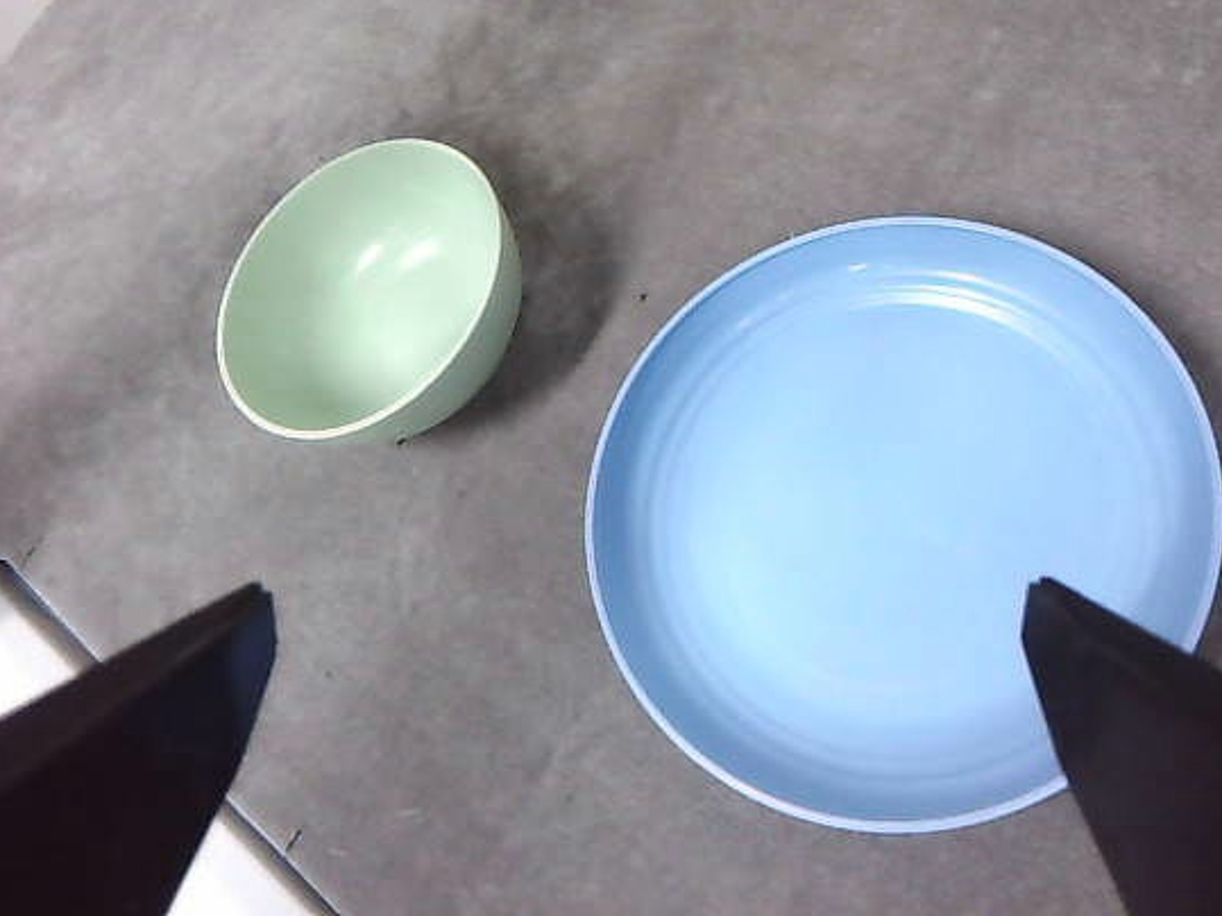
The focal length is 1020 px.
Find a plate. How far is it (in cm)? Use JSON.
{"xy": [903, 520], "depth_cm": 34.0}
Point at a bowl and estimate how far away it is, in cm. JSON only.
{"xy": [370, 289], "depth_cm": 46.8}
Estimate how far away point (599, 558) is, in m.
0.356
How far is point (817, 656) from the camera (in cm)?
33.2
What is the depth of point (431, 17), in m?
0.546
